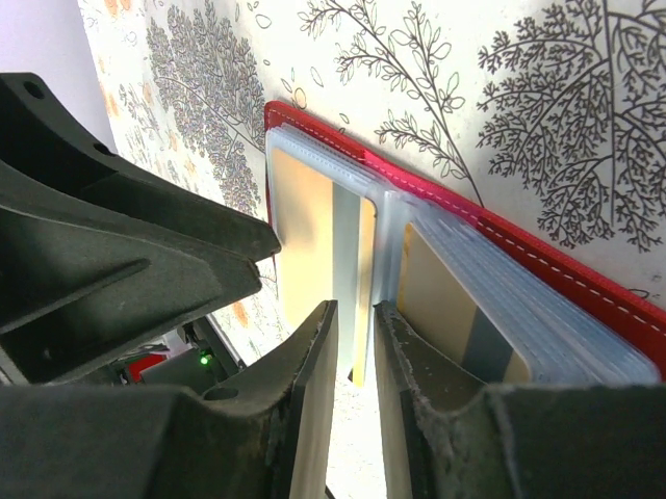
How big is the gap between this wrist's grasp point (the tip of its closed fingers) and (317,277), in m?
0.028

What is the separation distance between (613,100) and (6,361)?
0.174 m

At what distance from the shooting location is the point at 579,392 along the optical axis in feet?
0.105

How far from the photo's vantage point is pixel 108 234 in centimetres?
14.4

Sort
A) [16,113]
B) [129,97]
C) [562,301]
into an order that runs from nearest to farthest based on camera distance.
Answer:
[562,301] < [16,113] < [129,97]

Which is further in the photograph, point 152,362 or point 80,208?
point 152,362

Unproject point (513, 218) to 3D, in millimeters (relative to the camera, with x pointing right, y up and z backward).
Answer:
(42, 7, -102)

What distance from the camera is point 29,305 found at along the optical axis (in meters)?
0.148

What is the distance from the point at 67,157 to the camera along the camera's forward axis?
0.174 m

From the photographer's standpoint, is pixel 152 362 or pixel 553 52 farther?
pixel 152 362

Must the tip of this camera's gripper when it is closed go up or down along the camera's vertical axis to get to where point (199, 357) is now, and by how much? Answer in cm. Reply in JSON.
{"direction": "down", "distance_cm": 7.2}

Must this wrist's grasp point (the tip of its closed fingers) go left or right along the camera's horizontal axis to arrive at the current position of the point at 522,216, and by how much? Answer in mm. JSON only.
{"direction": "right", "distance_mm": 35}

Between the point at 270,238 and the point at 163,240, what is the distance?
44 mm

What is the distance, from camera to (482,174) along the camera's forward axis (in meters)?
0.105

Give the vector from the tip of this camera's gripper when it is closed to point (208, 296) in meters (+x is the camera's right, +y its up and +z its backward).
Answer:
(-0.049, 0.004, -0.002)

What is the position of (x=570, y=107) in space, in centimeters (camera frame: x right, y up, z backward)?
(4.5, 2.7, -8.2)

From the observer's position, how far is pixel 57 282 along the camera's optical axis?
0.149 meters

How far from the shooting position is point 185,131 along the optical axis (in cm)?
28.0

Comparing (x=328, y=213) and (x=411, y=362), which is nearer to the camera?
(x=411, y=362)

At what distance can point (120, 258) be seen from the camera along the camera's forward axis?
147 millimetres

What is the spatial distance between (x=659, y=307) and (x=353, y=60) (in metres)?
0.099

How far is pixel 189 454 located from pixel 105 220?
0.399 ft

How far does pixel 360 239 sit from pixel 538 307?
0.201 feet

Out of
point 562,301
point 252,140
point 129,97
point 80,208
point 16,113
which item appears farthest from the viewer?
point 129,97

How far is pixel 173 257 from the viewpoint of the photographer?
14.7 centimetres

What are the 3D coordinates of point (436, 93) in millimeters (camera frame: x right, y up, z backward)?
(25, 38, -108)

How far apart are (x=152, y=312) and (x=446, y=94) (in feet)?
0.379
